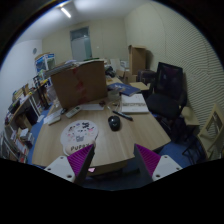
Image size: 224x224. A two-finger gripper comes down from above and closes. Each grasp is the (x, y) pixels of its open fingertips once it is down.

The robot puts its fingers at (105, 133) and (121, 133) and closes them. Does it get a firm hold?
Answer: No

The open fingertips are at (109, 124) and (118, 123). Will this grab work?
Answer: No

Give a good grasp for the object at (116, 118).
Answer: [[106, 123], [122, 123]]

